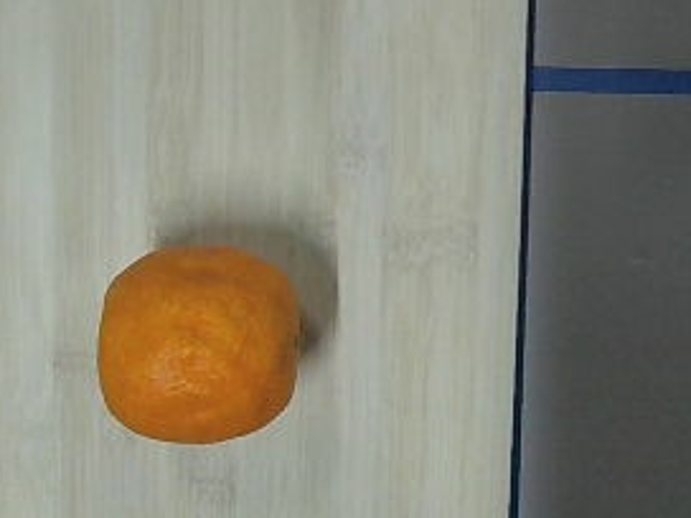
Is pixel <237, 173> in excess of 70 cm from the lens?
Nope.
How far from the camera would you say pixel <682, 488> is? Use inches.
The camera is 19.4 in from pixel <682, 488>.
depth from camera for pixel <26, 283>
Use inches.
I'd say 19.5 in.
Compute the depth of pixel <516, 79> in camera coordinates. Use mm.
About 456 mm.
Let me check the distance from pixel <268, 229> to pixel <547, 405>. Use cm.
Somewhere around 13.7 cm.
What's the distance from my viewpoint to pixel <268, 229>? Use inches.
I'd estimate 18.7 in.
